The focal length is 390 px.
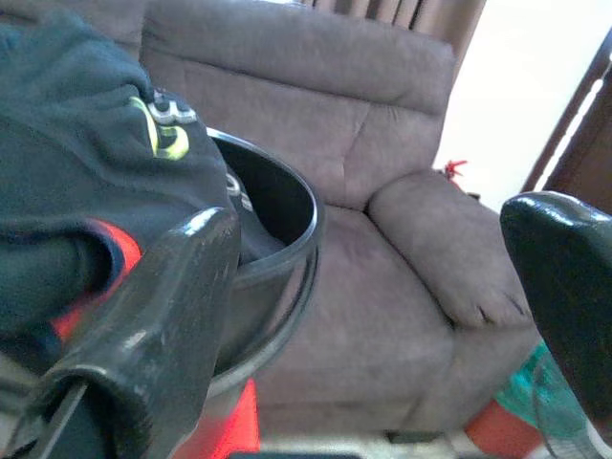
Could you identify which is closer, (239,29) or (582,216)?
(582,216)

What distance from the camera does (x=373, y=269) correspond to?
33.17 inches

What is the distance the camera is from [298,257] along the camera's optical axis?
252mm

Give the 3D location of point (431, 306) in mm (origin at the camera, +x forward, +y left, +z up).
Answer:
(811, -261, -170)

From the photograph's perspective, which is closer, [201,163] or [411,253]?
[201,163]

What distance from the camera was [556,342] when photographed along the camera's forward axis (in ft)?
0.26

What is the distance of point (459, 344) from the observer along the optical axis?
0.80 m

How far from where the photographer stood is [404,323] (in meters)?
0.76

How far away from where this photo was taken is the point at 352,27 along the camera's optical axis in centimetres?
103.1

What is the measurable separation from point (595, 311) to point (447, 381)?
87.4 centimetres

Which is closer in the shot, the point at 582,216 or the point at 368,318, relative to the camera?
the point at 582,216

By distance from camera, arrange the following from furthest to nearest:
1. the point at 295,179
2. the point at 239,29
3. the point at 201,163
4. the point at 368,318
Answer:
1. the point at 239,29
2. the point at 368,318
3. the point at 295,179
4. the point at 201,163

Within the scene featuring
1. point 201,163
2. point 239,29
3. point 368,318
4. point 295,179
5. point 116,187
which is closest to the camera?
point 116,187

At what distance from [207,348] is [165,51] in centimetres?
103.3

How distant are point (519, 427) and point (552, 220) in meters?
1.00

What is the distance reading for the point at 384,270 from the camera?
2.799 feet

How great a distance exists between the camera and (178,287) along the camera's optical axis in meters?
0.06

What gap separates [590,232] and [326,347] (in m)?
0.66

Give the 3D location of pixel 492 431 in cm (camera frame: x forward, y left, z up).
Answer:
(90.2, -43.4, -48.3)

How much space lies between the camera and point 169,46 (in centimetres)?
94.4

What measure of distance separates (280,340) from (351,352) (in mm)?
493

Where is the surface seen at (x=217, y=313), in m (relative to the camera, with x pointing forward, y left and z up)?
(0.084, 0.020, -0.019)
